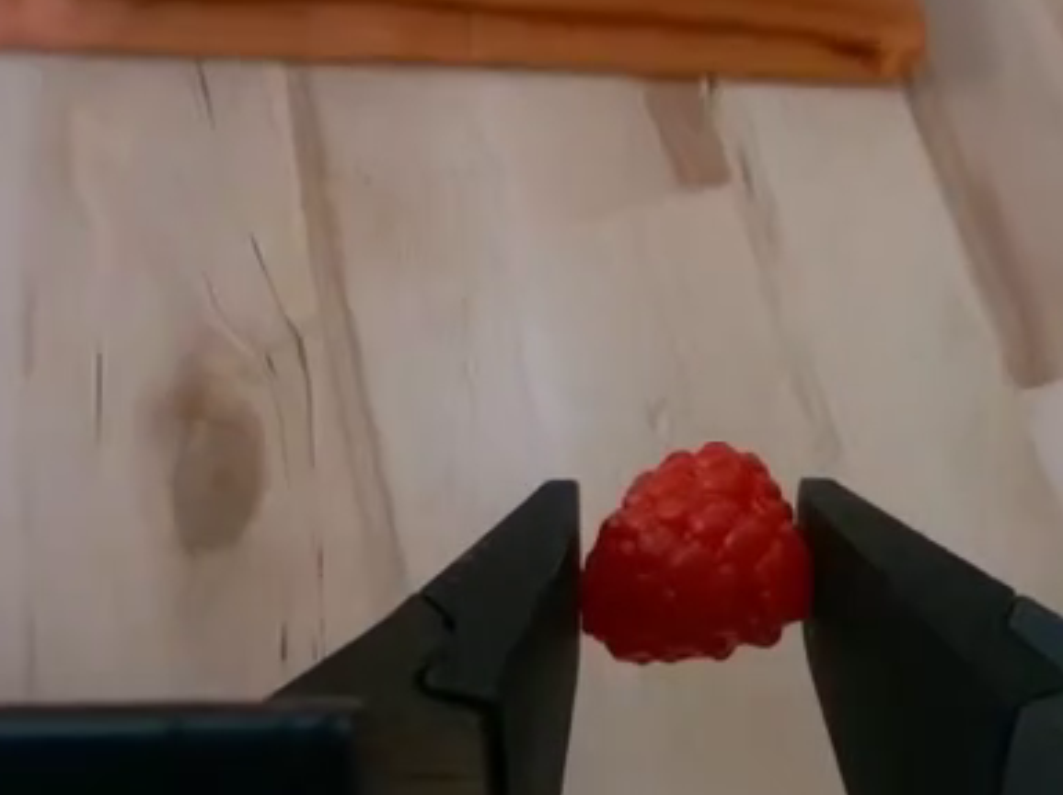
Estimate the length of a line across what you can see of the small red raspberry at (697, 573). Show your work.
Real span: about 2.4 cm
Opposite edges: (697, 448), (697, 661)
Span in the image = 661 - 448 = 213 px
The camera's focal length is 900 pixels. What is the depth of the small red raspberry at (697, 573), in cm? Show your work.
Depth = focal length * real span / span in the image = 900 * 2.4 / 213 = 10.1 cm
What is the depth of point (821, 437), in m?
0.172
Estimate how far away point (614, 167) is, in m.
0.188
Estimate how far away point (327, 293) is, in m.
0.176
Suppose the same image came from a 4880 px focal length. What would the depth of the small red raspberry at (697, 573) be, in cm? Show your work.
Depth = focal length * real span / span in the image = 4880 * 2.4 / 213 = 55.0 cm
